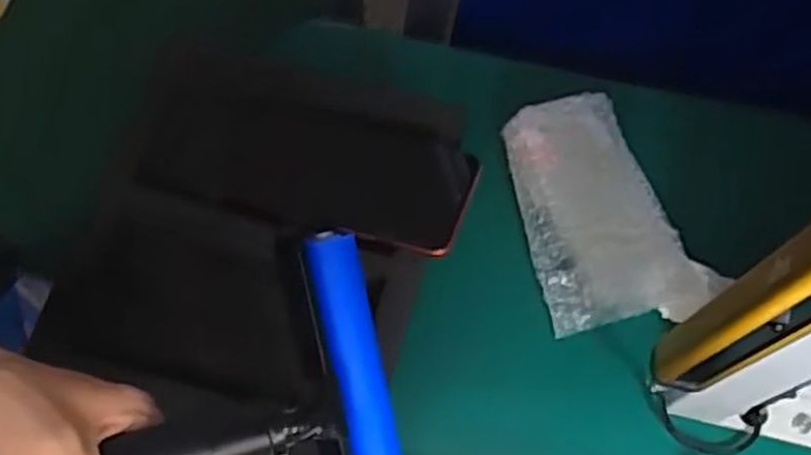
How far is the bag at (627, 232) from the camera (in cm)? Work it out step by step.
Edges: (596, 93), (672, 322)
Real size ≈ 19.3 cm
Size in the image = √((672 − 596)² + (322 − 93)²) = 241 px
Focal length ≈ 780 px
Distance = focal length × real size ÷ size in the image = 780 × 19.3 ÷ 241 = 62.5 cm
